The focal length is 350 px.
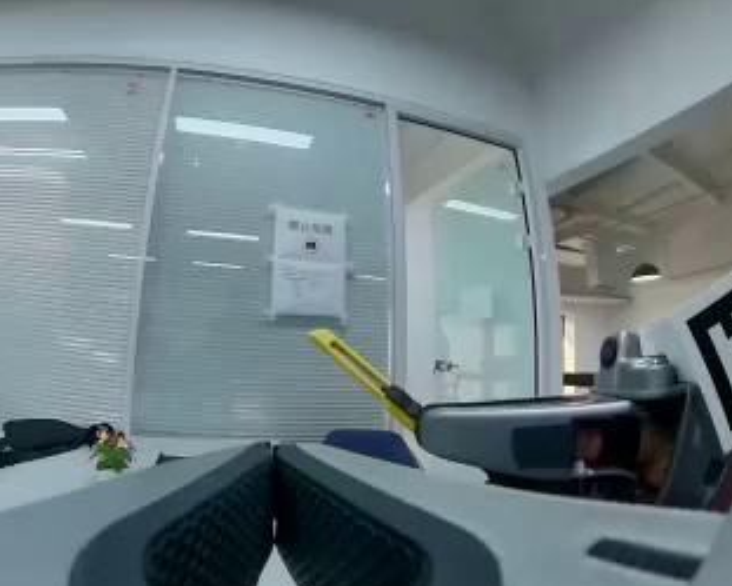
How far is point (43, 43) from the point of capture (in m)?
1.012

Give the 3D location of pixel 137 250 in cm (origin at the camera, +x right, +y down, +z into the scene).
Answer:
(-85.7, -16.0, 115.3)

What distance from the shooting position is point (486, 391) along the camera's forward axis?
1.784 m

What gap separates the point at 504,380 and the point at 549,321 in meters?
0.411

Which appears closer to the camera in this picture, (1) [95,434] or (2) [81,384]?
(1) [95,434]

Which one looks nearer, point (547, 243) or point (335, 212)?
point (335, 212)

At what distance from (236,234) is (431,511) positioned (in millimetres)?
1392

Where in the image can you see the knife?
(361, 370)

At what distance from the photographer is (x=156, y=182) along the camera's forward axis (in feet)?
3.962

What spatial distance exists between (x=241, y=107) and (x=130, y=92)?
20.35 inches

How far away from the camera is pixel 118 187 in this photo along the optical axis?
114.2 cm

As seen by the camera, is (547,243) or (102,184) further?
(547,243)

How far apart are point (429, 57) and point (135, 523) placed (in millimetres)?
2384

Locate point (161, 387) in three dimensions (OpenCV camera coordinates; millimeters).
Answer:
(-736, 364, 1140)

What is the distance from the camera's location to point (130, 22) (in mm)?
1215

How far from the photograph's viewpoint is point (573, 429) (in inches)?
6.16

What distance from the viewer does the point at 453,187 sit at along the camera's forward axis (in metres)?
1.876

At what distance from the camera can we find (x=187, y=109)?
1.302 m
